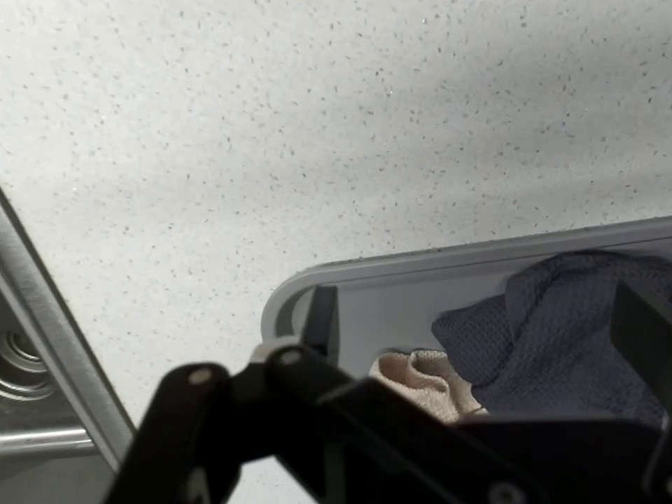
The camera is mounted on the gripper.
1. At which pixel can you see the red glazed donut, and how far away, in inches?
Not in the image
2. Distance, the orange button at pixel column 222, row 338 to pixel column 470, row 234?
Not in this picture
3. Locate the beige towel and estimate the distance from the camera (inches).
column 426, row 383, 14.8 inches
